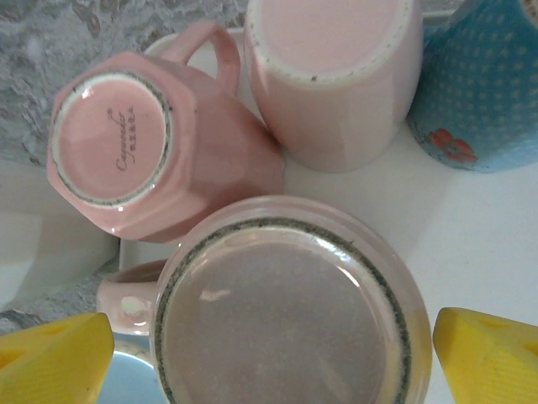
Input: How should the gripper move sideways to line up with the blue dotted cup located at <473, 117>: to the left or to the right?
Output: right
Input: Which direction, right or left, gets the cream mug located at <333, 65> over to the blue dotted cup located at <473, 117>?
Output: right
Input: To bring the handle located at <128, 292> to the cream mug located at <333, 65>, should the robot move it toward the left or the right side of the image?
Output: right
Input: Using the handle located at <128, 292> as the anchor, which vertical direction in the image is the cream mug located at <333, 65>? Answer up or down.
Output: up
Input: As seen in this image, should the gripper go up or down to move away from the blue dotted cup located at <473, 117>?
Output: down
